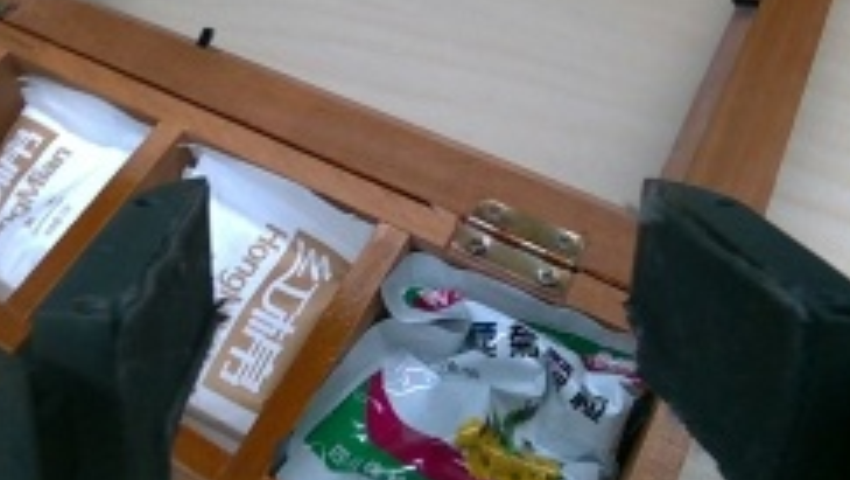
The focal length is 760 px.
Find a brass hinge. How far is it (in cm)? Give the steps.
Pixel: (529, 247)
Opposite edges: (462, 222), (575, 268)
Apparent size = √((575 − 462)² + (268 − 222)²) = 122 px
Real size ≈ 2.5 cm
Distance = focal length × real size / apparent size = 760 × 2.5 / 122 = 15.6 cm
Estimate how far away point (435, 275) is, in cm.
16.2
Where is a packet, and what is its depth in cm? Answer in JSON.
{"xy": [288, 240], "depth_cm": 17.9}
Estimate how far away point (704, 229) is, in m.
0.073
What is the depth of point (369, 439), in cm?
14.5
